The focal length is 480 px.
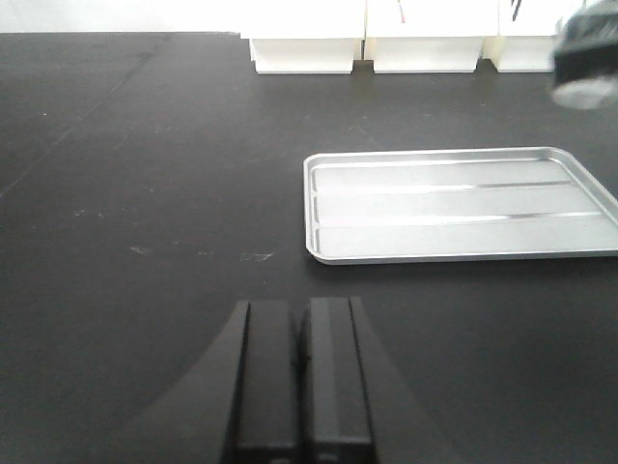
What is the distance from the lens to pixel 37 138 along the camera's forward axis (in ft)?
1.661

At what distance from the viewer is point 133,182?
0.430m

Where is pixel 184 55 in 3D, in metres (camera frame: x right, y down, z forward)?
(-0.180, -0.242, 0.731)

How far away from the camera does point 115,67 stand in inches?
27.32

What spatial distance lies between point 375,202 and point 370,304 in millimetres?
112

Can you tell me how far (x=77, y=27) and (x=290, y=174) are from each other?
646 millimetres

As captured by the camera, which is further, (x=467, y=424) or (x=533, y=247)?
(x=533, y=247)

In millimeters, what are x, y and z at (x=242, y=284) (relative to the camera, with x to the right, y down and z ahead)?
(-40, 49, 321)

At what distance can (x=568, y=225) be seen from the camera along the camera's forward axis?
35.9cm

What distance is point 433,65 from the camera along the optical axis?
0.619 m

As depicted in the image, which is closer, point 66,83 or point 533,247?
point 533,247

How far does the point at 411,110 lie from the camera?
1.776 feet

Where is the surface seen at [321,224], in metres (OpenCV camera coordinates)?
(0.015, 0.010, 0.370)

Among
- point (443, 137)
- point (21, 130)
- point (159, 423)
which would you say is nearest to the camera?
point (159, 423)

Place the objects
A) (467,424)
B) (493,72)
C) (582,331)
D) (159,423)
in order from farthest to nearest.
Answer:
1. (493,72)
2. (582,331)
3. (467,424)
4. (159,423)

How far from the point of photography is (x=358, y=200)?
39.6cm

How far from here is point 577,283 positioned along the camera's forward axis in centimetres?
31.5

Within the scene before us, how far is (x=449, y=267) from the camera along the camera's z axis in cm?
33.1

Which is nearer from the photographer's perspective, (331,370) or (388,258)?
(331,370)

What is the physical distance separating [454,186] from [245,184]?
0.182 metres

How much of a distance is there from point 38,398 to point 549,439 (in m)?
0.264

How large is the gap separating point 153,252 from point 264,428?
291mm

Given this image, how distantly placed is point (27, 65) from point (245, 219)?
54.8 centimetres
